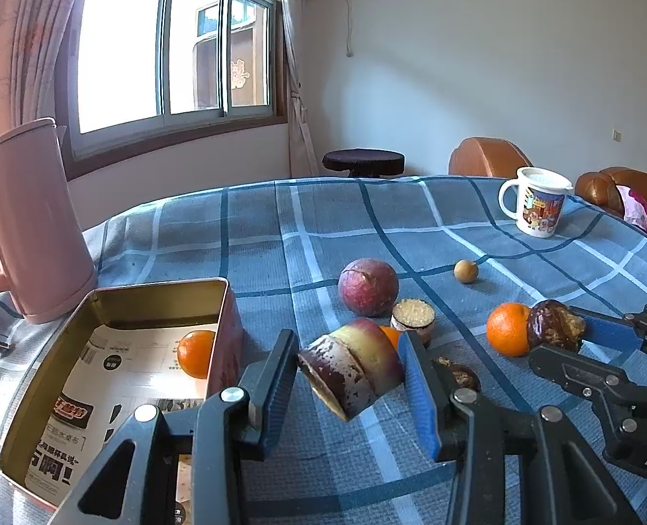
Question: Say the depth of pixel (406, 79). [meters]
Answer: 2.10

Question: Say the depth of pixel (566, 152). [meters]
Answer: 1.87

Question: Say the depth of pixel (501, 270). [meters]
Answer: 0.30

